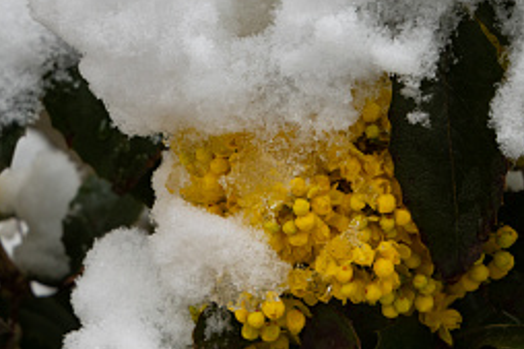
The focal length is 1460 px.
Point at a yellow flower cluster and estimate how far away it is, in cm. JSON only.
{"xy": [329, 228], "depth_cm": 35.8}
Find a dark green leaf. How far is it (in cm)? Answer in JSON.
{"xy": [452, 149], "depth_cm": 35.6}
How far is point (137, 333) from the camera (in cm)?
40.3
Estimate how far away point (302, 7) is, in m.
0.358
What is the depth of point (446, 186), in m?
0.354
